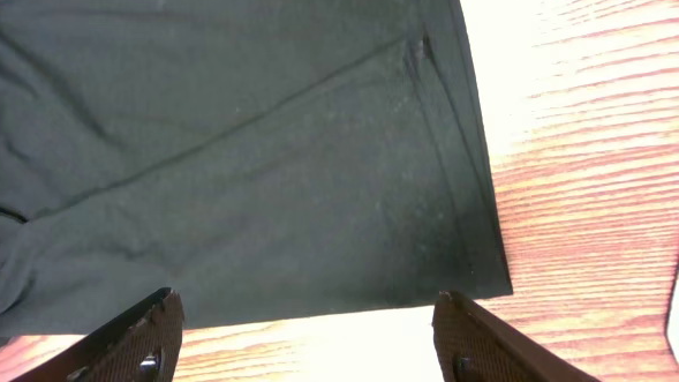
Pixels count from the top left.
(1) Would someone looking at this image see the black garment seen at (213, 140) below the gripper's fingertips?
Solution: no
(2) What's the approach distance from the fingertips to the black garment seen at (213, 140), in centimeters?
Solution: 21.1
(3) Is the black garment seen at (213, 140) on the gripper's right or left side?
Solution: left
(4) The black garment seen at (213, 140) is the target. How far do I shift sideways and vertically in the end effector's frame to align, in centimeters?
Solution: left 7.6, then down 3.0
